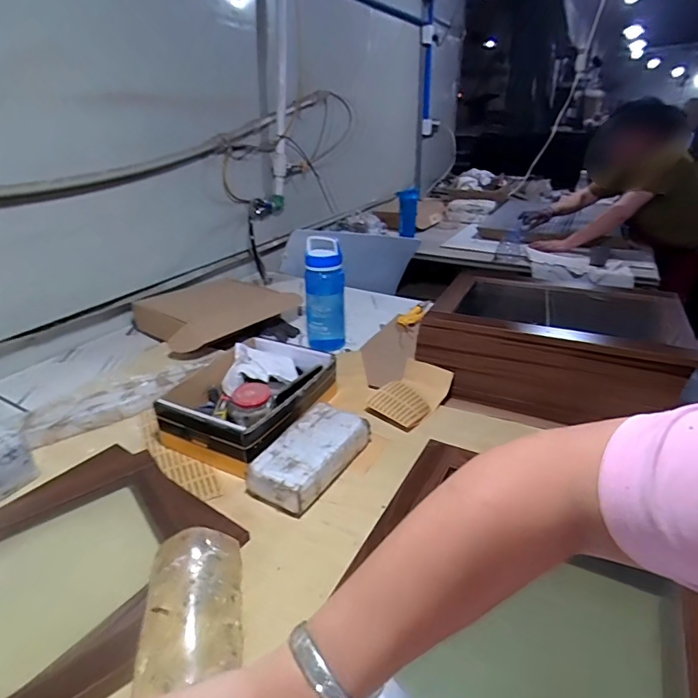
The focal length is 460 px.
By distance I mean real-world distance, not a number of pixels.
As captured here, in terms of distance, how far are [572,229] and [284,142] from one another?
5.135 ft

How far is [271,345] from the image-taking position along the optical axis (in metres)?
1.04

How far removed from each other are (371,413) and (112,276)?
99.5 centimetres

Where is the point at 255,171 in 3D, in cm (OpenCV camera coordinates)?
(-36.6, -69.6, 178.4)

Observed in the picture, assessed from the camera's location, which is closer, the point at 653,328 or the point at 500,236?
the point at 653,328

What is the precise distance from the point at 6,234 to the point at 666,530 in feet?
4.67

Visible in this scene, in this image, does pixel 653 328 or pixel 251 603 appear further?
pixel 653 328

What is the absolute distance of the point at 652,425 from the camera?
9.61 inches

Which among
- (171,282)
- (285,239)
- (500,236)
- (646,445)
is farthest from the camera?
(500,236)

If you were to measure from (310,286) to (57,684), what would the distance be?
35.18 inches

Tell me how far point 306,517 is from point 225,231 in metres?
1.28

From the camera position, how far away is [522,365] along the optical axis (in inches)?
35.54

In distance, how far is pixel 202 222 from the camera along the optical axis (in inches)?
63.09

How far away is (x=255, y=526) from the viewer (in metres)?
0.68

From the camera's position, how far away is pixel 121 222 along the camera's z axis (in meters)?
1.40

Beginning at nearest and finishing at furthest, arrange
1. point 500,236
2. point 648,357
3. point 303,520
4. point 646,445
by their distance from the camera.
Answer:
point 646,445, point 303,520, point 648,357, point 500,236

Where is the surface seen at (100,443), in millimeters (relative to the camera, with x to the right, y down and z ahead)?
(-476, 181, 874)

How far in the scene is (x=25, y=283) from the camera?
3.942 ft

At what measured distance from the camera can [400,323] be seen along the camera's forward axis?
4.611ft

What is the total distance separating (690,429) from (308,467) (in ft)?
1.82

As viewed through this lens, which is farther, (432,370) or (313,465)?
(432,370)

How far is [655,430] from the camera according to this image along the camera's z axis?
0.24 m

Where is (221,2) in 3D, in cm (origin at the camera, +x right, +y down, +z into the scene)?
(-42.7, -116.3, 153.1)
